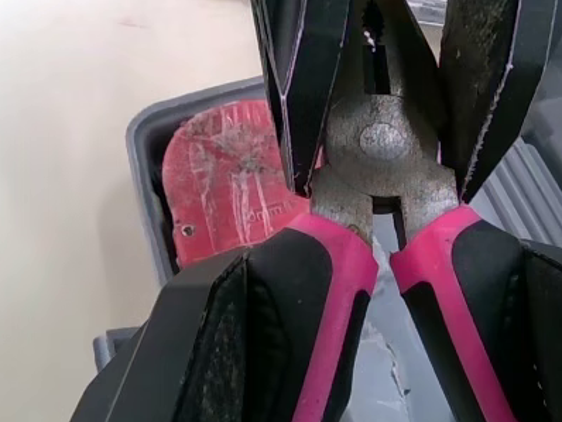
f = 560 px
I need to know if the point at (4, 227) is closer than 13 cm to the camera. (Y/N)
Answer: N.
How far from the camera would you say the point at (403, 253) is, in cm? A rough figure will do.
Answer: About 9 cm.
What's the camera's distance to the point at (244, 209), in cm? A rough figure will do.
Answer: About 19 cm.
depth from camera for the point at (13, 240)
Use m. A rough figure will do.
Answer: About 0.22 m.
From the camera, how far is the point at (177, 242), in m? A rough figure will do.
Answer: About 0.19 m.
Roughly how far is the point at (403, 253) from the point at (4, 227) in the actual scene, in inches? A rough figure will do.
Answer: About 7 in.
